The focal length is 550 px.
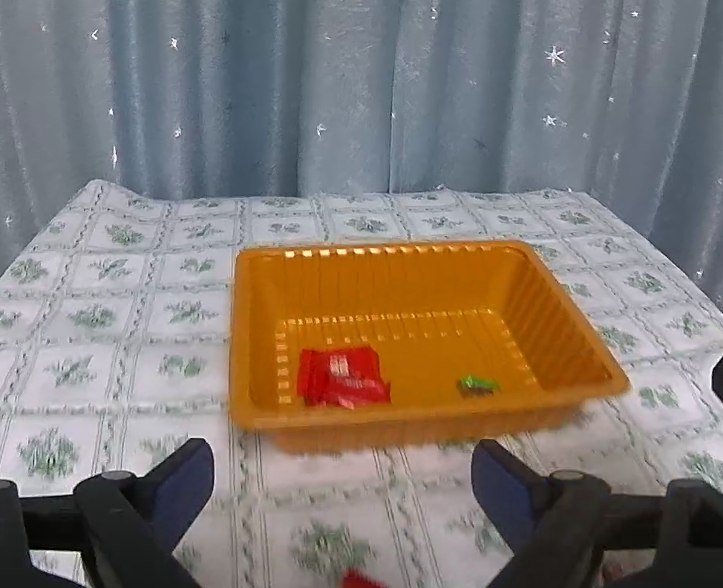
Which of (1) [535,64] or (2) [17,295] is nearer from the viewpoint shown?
(2) [17,295]

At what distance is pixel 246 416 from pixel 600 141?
774 millimetres

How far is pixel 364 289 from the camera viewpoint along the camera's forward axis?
50.4 cm

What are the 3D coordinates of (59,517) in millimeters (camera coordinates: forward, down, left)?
(82, 39, 54)

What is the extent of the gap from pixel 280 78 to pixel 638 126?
24.97 inches

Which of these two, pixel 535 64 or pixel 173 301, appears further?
pixel 535 64

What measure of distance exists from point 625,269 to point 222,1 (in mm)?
622

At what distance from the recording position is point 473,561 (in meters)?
0.311

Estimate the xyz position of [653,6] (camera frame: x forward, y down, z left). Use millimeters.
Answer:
(764, -497, -504)

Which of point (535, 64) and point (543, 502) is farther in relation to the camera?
point (535, 64)

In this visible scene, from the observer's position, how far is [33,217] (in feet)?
2.404

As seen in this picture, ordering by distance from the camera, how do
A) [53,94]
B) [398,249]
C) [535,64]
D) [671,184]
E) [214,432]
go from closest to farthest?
[214,432] < [398,249] < [53,94] < [535,64] < [671,184]

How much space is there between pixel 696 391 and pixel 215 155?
2.257 ft

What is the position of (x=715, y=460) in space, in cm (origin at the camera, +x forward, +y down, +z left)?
(37.4, 13.4, -29.3)

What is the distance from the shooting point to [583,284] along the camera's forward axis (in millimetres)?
591

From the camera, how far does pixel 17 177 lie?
69.4 centimetres

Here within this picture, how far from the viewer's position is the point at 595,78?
2.473 ft

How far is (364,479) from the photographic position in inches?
14.29

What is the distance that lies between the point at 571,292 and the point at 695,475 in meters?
0.261

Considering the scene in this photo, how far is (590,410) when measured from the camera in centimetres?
42.7

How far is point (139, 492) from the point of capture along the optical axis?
10.0 centimetres

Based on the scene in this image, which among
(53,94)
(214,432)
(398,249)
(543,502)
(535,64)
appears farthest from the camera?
(535,64)

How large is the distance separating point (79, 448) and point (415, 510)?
0.807 ft
